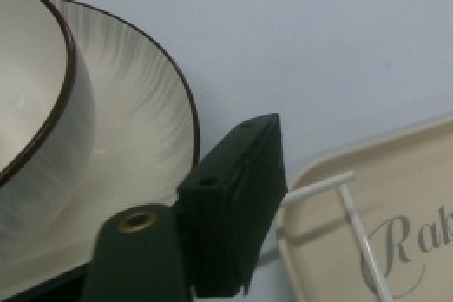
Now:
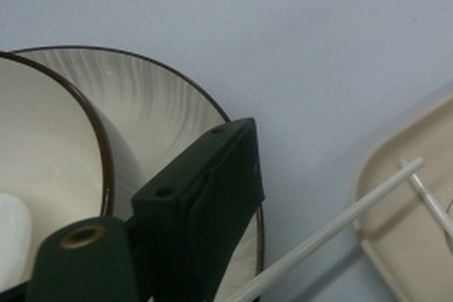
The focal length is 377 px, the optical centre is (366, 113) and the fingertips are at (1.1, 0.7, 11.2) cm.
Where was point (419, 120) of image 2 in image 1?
[364, 147]
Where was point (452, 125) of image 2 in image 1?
[395, 162]
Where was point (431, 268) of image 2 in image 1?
[339, 285]
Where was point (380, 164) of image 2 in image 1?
[319, 177]
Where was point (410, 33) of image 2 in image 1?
[381, 77]
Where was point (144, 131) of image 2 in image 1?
[114, 90]
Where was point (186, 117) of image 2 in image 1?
[155, 88]
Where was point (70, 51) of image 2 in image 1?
[69, 4]
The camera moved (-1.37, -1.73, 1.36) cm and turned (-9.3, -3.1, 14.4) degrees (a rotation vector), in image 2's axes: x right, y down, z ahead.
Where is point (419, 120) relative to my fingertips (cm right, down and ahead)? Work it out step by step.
In image 1: (364, 147)
Lens distortion: small
Without the rotation = (364, 147) rotated by (9.3, 3.1, -14.4) degrees = (385, 83)
Parallax in y = 83 - 120 = -37 px
Pixels from centre = 83 - 113 = -30 px
Depth = (focal length × move down - pixels from centre × move ahead) / parallax = (377 × (-1.73) - (-30) × 1.36) / (-37) = (-652.21 - (-40.8)) / (-37) = -611.41 / (-37) = 16.5 cm
Right of the camera = (x - centre x) × depth / focal length = (419 - 366) × 16.5 / 377 = 2.3 cm
Down from the camera = (y - centre y) × depth / focal length = (120 - 113) × 16.5 / 377 = 0.3 cm
Offset = (right, down, depth) - fingertips = (2.3, 0.3, 16.5) - (1.1, 0.7, 11.2) = (1.2, -0.4, 5.3) cm
Is that point where the fingertips would close? no
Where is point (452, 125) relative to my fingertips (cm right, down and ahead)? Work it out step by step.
In image 1: (395, 162)
Lens distortion: small
Without the rotation = (395, 162) rotated by (9.3, 3.1, -14.4) degrees = (419, 90)
Parallax in y = 90 - 125 = -35 px
Pixels from centre = 90 - 113 = -23 px
Depth = (focal length × move down - pixels from centre × move ahead) / parallax = (377 × (-1.73) - (-23) × 1.36) / (-35) = (-652.21 - (-31.28)) / (-35) = -620.93 / (-35) = 17.7 cm
Right of the camera = (x - centre x) × depth / focal length = (452 - 366) × 17.7 / 377 = 4.0 cm
Down from the camera = (y - centre y) × depth / focal length = (125 - 113) × 17.7 / 377 = 0.6 cm
Offset = (right, down, depth) - fingertips = (4.0, 0.6, 17.7) - (1.1, 0.7, 11.2) = (2.9, -0.1, 6.5) cm
Is that point where the fingertips would close? no
